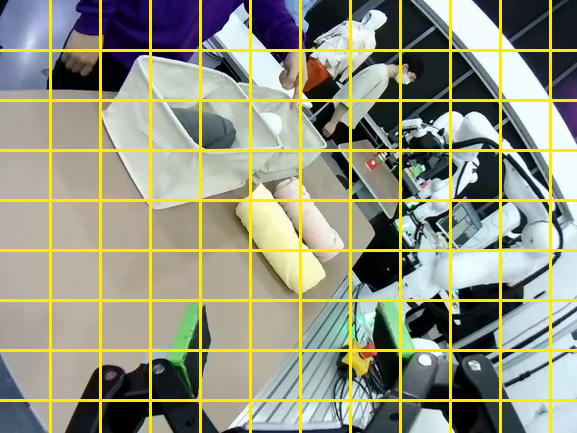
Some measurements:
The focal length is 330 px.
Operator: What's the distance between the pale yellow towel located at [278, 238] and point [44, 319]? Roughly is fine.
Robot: 42 centimeters
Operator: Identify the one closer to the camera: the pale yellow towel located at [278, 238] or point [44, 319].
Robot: point [44, 319]
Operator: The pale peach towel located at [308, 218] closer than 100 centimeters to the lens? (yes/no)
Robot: yes
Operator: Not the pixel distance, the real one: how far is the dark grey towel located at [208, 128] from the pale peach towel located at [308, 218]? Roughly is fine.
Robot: 30 centimeters
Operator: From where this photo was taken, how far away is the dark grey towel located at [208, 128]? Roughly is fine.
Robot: 61 centimeters
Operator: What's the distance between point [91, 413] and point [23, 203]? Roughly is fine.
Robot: 37 centimeters
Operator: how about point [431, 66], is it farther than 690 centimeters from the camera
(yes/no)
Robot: no
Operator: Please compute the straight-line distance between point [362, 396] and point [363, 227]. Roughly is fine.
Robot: 59 centimeters
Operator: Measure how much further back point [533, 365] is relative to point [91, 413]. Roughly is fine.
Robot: 182 centimeters
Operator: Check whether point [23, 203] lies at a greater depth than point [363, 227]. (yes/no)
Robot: no
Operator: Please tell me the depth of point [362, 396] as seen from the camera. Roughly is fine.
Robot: 83 centimeters
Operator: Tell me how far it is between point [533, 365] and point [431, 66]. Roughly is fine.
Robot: 357 centimeters
